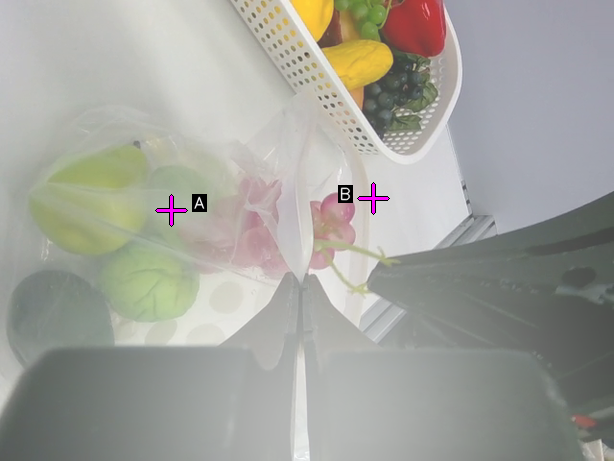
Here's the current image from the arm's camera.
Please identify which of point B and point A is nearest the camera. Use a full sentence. Between point B and point A, the one closer to the camera is point A.
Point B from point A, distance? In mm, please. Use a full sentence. As the crow flies, point B to point A is 304 millimetres.
